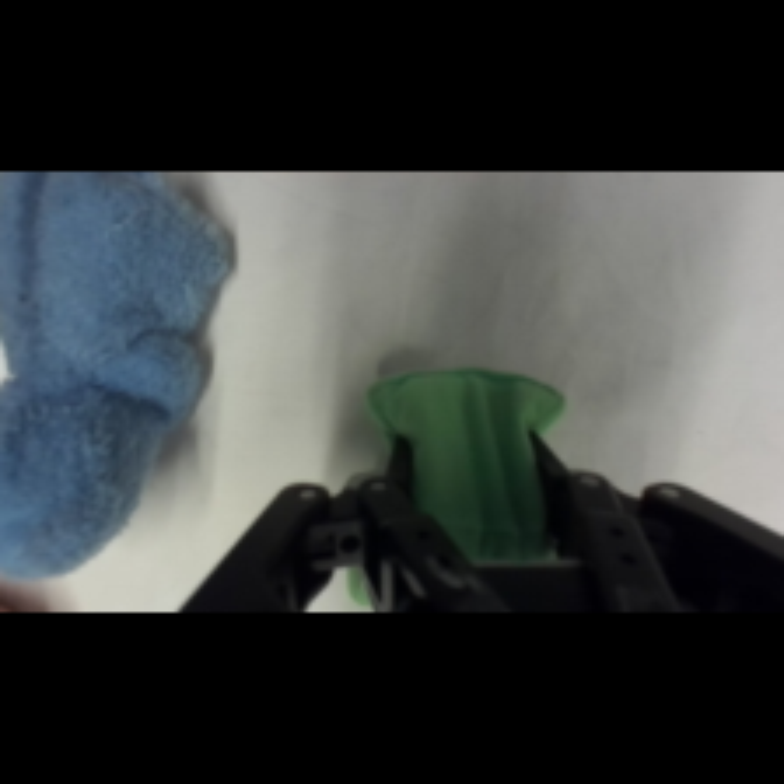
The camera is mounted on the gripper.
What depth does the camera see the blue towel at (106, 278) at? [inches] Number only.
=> 5
